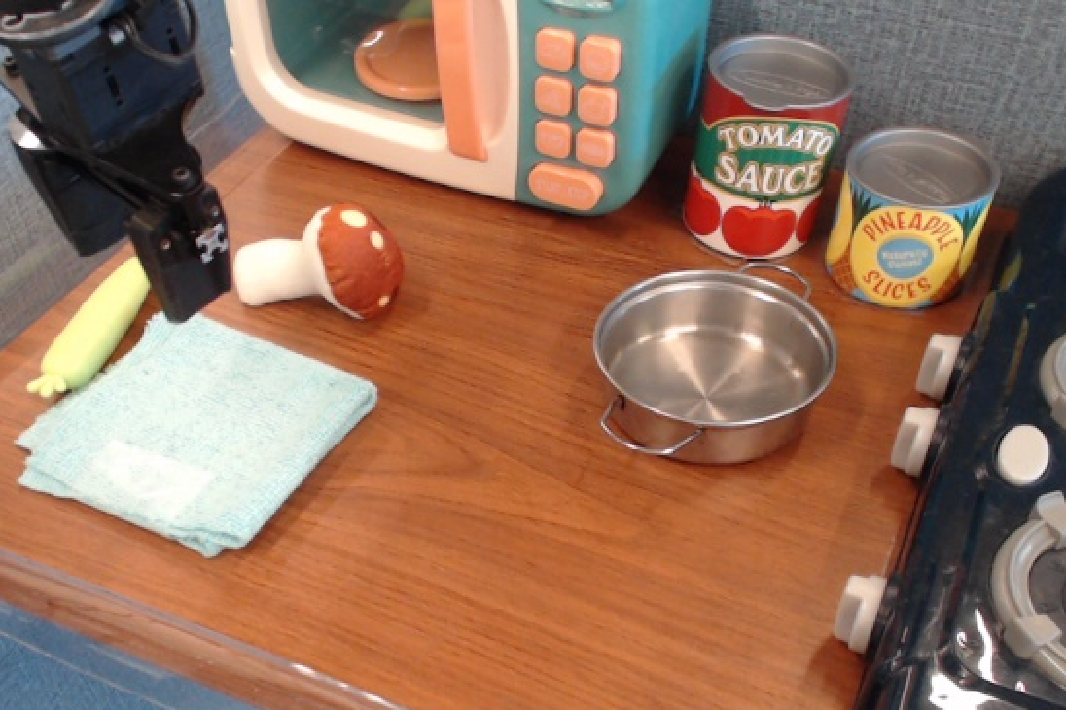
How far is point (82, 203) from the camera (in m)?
0.433
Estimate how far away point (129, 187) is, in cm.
39.2
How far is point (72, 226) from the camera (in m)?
0.435
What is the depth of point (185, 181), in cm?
36.6
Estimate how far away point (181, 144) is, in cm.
37.7
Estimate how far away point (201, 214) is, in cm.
37.8
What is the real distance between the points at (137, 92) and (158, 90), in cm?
0.8
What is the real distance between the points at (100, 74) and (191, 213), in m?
0.048
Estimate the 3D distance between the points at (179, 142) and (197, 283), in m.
0.055
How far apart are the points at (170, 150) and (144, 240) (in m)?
0.030
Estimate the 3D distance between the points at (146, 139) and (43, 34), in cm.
4.8
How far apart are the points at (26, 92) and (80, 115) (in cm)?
4.7
